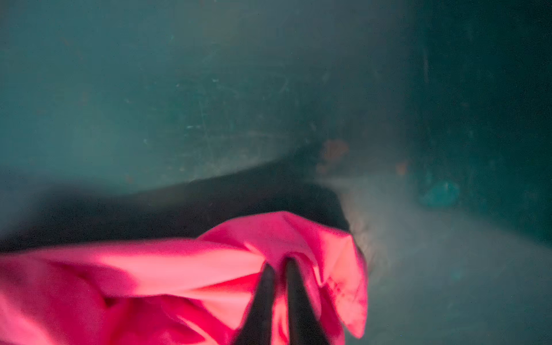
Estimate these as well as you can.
extra camera distance pixel (145, 238) compared to pixel (416, 182) (mm): 34
dist pixel (225, 303) to pixel (129, 33) (mm): 161
pixel (332, 110) observed depth (mm): 111
